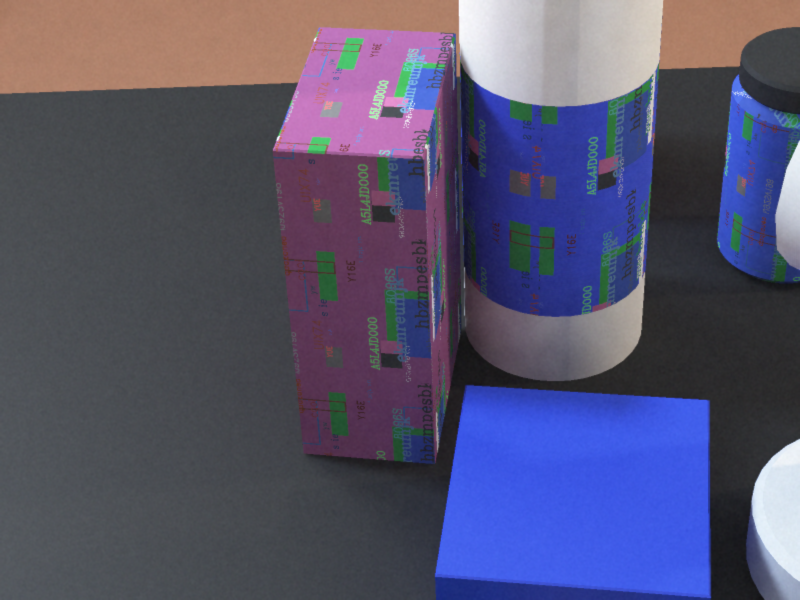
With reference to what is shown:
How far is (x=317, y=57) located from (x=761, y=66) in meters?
0.221

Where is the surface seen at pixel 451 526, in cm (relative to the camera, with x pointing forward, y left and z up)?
(66.6, -2.0, -8.9)

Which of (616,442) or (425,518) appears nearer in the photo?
(616,442)

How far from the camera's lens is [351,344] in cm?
73.2

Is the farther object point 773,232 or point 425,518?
point 773,232

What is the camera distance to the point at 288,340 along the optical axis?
0.843 metres

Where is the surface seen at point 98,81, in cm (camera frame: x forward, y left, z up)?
(245.4, 43.7, 31.7)

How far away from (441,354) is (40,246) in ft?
0.863

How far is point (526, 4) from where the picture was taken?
688 millimetres

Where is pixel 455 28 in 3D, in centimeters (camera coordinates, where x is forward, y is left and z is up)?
(253.4, -8.3, 40.6)

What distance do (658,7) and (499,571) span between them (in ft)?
0.810

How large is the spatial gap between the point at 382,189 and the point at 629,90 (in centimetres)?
12.2

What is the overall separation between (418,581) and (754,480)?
16.0 cm

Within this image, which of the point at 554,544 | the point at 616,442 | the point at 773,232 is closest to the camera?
the point at 554,544

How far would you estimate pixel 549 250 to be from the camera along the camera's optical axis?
2.503 feet

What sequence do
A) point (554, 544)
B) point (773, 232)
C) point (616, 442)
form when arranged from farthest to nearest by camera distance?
point (773, 232) → point (616, 442) → point (554, 544)

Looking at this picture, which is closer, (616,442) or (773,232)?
(616,442)

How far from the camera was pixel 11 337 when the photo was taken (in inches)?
33.59

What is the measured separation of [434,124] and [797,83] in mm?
202

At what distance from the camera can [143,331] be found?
0.853m

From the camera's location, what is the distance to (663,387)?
80.5 centimetres

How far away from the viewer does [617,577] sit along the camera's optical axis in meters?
0.642

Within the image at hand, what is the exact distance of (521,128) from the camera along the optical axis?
0.726m
